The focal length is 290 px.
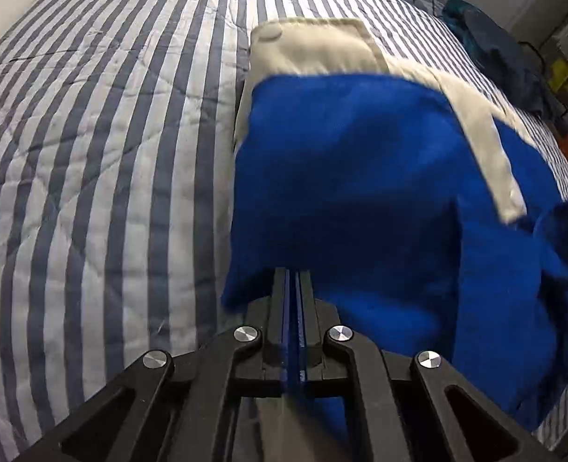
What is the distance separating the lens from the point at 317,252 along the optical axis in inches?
5.02

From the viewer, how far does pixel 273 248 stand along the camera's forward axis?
124 mm

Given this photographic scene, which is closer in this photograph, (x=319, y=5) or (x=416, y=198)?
(x=416, y=198)

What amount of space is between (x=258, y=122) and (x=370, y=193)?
0.06m

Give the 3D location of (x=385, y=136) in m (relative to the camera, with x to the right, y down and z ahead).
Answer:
(0.052, -0.047, 0.134)

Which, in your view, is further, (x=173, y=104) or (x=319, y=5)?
(x=319, y=5)

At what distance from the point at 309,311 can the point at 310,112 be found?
0.09 m

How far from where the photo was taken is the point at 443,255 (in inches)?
5.31

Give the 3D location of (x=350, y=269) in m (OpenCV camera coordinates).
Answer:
(0.031, 0.018, 0.132)

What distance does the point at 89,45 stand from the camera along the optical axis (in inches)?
6.72

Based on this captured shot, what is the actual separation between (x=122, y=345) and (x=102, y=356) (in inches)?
0.51

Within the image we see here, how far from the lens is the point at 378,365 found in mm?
65

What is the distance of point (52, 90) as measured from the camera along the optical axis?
148 millimetres

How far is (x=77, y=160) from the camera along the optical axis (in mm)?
137

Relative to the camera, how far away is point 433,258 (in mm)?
135

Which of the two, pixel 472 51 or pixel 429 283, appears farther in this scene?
pixel 472 51

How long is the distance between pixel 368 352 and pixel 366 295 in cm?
6.6
